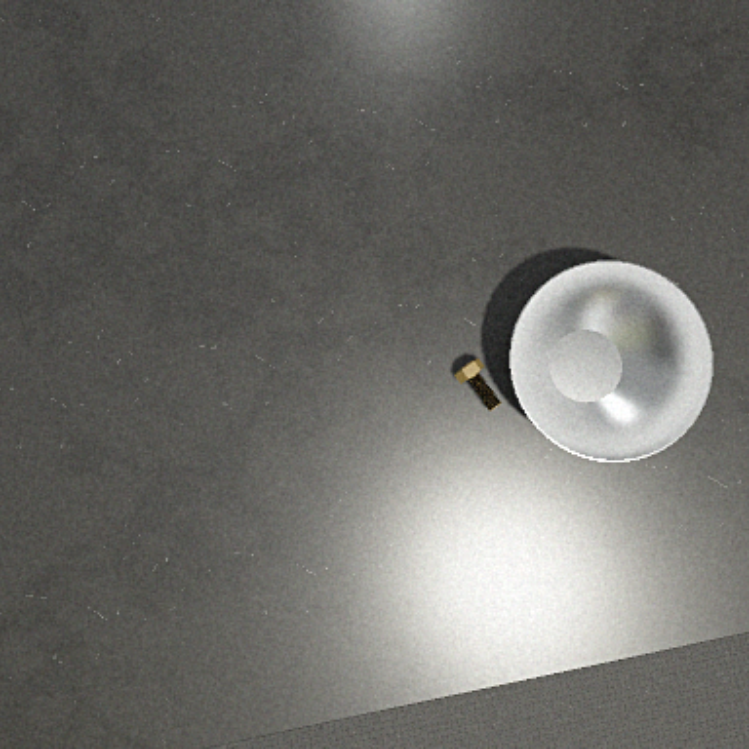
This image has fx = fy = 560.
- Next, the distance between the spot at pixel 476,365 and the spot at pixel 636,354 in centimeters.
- About 15.8 cm
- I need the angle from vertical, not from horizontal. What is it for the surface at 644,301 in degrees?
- About 38°
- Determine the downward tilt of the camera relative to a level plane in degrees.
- About 86°
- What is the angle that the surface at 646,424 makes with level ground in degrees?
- About 50°
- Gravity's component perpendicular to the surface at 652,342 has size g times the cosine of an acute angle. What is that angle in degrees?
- About 40°
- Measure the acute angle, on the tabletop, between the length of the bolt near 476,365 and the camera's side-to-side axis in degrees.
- About 55°
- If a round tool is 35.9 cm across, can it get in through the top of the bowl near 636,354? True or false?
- False
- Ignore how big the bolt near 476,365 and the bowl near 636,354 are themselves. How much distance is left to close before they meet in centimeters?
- About 2.4 cm
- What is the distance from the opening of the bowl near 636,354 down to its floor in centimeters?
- About 6.4 cm
